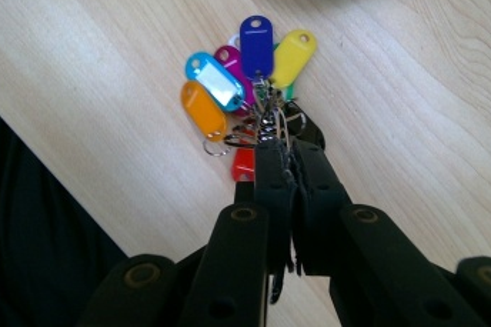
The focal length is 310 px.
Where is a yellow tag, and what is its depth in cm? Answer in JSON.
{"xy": [296, 50], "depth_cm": 20.3}
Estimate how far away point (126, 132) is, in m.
0.21
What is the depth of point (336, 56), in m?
0.21
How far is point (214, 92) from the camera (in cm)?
19.6
